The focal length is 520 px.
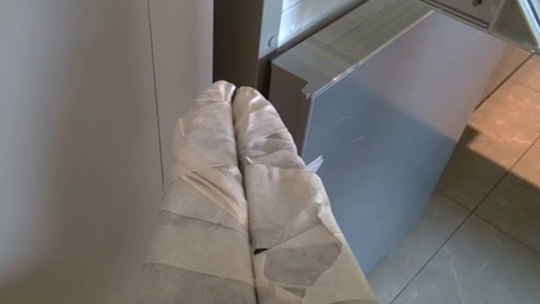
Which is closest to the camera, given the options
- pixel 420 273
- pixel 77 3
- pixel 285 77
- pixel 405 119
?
pixel 77 3

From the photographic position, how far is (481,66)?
87.5cm

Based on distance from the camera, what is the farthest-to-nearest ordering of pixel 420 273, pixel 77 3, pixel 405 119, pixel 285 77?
pixel 420 273, pixel 405 119, pixel 285 77, pixel 77 3

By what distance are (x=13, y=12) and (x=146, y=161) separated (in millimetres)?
204

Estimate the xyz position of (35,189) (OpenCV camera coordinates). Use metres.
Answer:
(-0.166, 0.027, 0.345)

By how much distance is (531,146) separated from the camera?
153.7cm

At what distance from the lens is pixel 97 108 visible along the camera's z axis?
1.163 feet

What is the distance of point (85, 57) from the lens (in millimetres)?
321

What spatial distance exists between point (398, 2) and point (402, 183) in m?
0.431

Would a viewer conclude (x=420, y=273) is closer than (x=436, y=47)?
No

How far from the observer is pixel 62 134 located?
0.339m

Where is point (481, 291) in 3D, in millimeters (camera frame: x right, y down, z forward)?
(456, 307, 1228)

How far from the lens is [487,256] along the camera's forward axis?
1288mm

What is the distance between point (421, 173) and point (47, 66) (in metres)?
0.817

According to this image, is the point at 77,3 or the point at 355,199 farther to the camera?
the point at 355,199

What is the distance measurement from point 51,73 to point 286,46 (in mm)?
240

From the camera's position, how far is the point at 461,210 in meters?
1.369

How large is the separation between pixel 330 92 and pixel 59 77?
0.783 ft

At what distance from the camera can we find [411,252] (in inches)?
50.09

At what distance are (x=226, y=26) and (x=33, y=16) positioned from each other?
20.5 centimetres

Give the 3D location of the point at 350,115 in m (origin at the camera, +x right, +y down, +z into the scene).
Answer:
(0.078, -0.036, 0.533)

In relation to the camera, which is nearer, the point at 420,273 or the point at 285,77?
the point at 285,77

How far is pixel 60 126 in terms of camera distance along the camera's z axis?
33.4 cm
